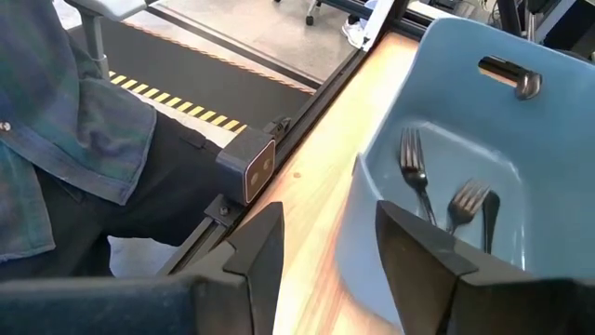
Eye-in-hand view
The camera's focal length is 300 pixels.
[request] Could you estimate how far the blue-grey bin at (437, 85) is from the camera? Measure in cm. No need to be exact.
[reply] 32 cm.
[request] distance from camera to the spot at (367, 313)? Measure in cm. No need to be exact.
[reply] 22 cm.
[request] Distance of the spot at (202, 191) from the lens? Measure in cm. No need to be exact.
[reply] 57 cm.
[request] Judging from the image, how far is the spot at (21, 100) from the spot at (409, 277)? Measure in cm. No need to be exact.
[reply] 55 cm.
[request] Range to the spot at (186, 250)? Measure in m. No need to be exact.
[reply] 0.22 m.
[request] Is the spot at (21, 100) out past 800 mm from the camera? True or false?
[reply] False.
